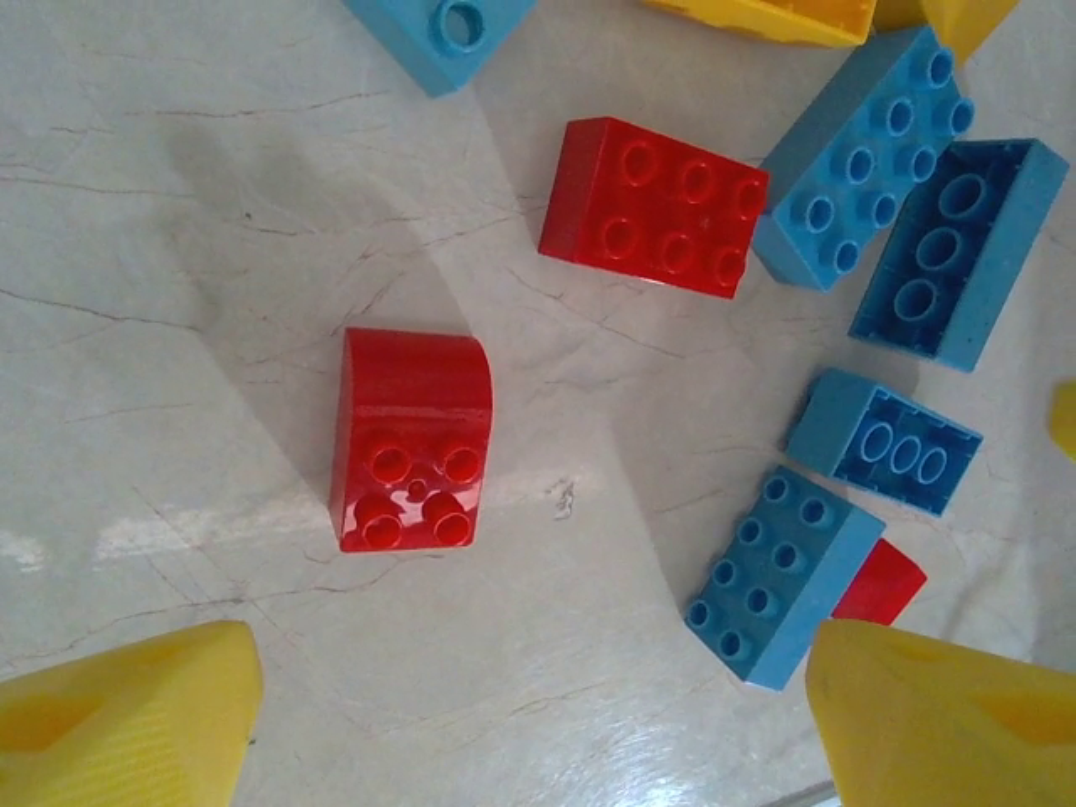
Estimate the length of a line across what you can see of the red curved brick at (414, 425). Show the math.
Real size ≈ 5.0 cm
Edge pixels: (404, 550), (422, 334)
Size in pixels = √((422 − 404)² + (550 − 334)²) = 217 px
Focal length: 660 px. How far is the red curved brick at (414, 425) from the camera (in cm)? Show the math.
Distance = focal length × real size ÷ size in pixels = 660 × 5.0 ÷ 217 = 15.2 cm
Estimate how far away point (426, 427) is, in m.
0.14
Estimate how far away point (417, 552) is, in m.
0.18
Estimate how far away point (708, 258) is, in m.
0.16
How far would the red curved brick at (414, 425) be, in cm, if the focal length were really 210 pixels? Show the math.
Distance = focal length × real size ÷ size in pixels = 210 × 5.0 ÷ 217 = 4.8 cm
